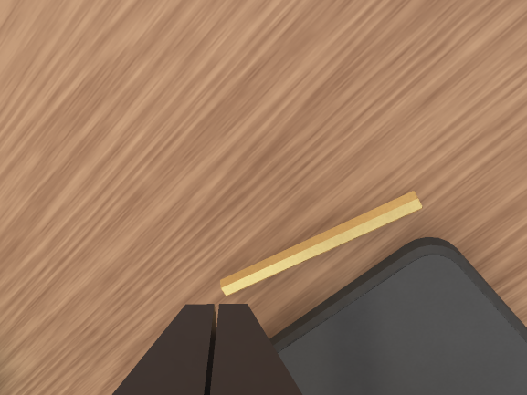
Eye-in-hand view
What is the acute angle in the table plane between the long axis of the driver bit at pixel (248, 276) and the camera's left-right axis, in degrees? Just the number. 30
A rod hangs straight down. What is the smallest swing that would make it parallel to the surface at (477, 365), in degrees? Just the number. 90
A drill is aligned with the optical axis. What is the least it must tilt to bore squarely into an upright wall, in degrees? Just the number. 68
